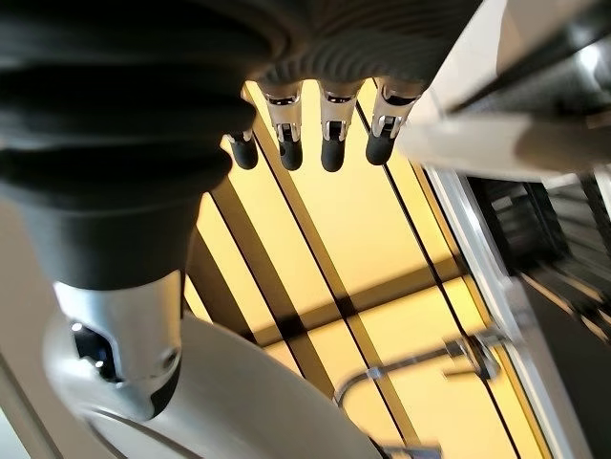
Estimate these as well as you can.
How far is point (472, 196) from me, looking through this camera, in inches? 20.5 in.
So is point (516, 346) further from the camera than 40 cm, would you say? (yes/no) Yes.
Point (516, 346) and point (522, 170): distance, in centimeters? 51.7 cm.
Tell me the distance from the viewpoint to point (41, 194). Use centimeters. 4.7 cm.
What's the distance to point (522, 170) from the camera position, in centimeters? 20.7 cm.
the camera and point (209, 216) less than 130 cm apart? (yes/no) Yes.
